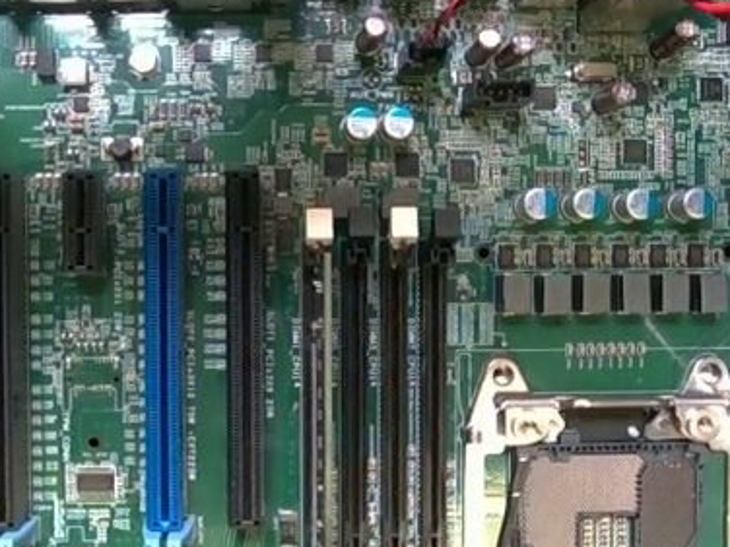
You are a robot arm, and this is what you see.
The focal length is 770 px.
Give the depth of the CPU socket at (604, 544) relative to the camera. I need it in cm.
21.0
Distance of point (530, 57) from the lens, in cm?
20.9
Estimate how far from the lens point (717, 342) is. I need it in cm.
21.6
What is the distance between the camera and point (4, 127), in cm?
18.9
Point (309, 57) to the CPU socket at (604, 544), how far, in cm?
15.1
